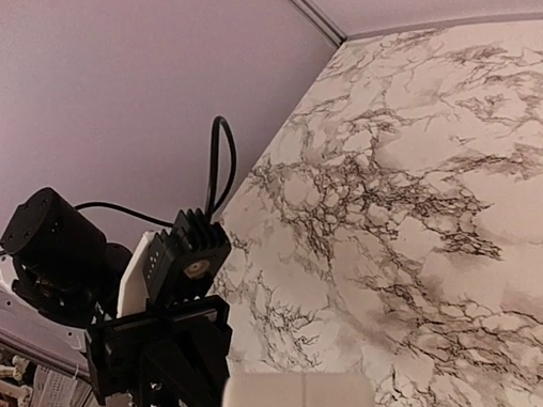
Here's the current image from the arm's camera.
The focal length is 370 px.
estimated depth of the surface at (84, 265) - 23.7cm
estimated depth of the surface at (357, 149) - 50.8cm
estimated depth of the surface at (523, 132) - 30.5cm
estimated depth of the surface at (88, 194) - 68.1cm
estimated depth of the surface at (11, 49) - 55.0cm
